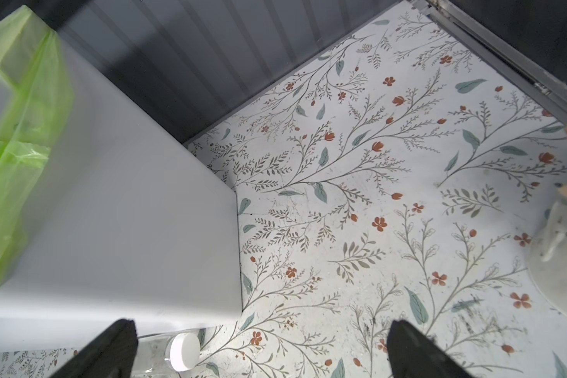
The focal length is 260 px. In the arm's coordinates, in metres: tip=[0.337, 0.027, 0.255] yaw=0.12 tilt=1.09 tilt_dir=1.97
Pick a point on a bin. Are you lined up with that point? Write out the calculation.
Bin: at (105, 200)
Going straight down, the gripper lands at: (365, 347)
Offset right in the picture ≈ -0.149 m
Offset up in the picture ≈ 0.098 m
Picture right, in the arm's axes = (cos(yaw), sin(yaw)) = (cos(0.12), sin(0.12)) = (0.993, 0.120)
Picture up, in the arm's axes = (-sin(yaw), cos(yaw)) = (-0.120, 0.993)
Move = offset right · picture right + offset up · picture up = -0.149 · (0.993, 0.120) + 0.098 · (-0.120, 0.993) = (-0.160, 0.079) m
Target = tip + move = (0.337, 0.027) + (-0.160, 0.079) = (0.177, 0.106) m
Distance to move = √((-0.160)² + 0.079²) = 0.178 m
Lined up (within 0.02 m)? 0.178 ≥ 0.02, so no
